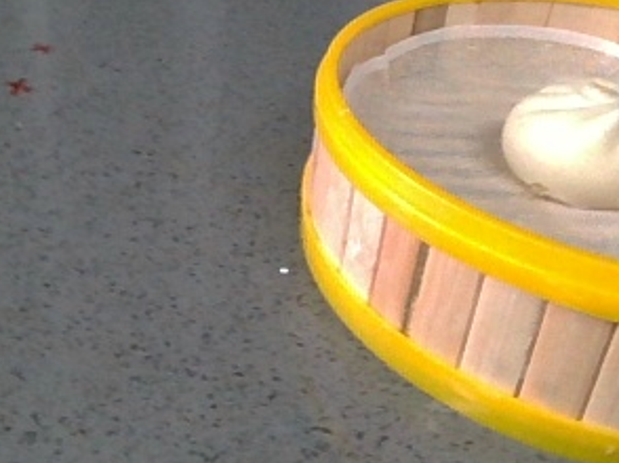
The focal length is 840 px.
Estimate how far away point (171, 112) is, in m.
0.41
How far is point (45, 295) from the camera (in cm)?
29.3
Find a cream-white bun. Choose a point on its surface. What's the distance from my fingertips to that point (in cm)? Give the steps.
Where the fingertips would meet: pixel (302, 351), depth ≈ 10.2 cm
Cream-white bun: pixel (588, 146), depth ≈ 29.5 cm
Forward = object depth - fingertip depth = 29.5 - 10.2 = 19.3 cm
Right of the fingertips ≈ 11.8 cm
Down from the fingertips ≈ -3.1 cm
Straight-line distance = sqrt(forward^2 + right^2 + down^2) = sqrt(19.3^2 + 11.8^2 + (-3.1)^2) = 22.8 cm
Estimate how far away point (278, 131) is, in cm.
40.0
